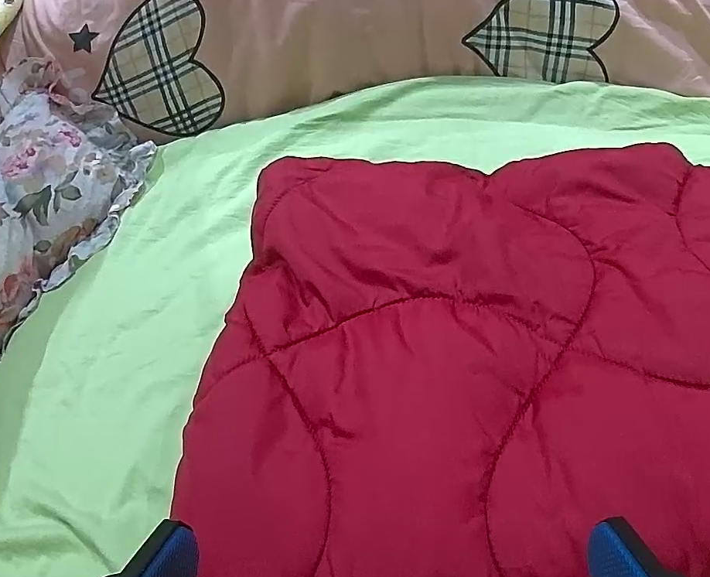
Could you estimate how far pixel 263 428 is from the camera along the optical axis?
18.4 centimetres

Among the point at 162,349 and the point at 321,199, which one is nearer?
the point at 321,199

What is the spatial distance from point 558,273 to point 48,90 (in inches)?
30.02

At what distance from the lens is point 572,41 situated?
0.56 m

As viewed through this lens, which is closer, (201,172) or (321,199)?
(321,199)

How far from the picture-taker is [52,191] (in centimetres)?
56.9

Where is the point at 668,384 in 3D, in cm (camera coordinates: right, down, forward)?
(12.4, 3.3, 15.7)

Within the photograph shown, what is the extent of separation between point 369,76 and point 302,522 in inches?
24.36

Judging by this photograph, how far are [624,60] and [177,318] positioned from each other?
2.242ft

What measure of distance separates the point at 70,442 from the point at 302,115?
494 millimetres

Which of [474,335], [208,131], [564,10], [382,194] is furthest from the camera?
[208,131]

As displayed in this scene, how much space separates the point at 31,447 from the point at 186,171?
1.359 ft

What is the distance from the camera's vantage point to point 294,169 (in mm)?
307

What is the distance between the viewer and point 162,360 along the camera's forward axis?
1.409ft

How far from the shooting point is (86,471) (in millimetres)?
348

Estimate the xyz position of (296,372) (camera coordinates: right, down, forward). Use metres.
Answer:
(-0.025, 0.035, 0.202)

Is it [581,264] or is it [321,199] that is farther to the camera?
[321,199]

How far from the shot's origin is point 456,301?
0.697 ft

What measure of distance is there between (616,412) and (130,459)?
1.186 feet

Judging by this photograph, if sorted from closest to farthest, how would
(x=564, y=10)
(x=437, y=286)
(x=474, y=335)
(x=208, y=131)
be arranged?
(x=474, y=335), (x=437, y=286), (x=564, y=10), (x=208, y=131)

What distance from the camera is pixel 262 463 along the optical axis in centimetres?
17.2

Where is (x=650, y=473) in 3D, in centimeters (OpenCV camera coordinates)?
(10.2, 6.0, 13.3)

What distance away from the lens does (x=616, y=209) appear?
0.792ft
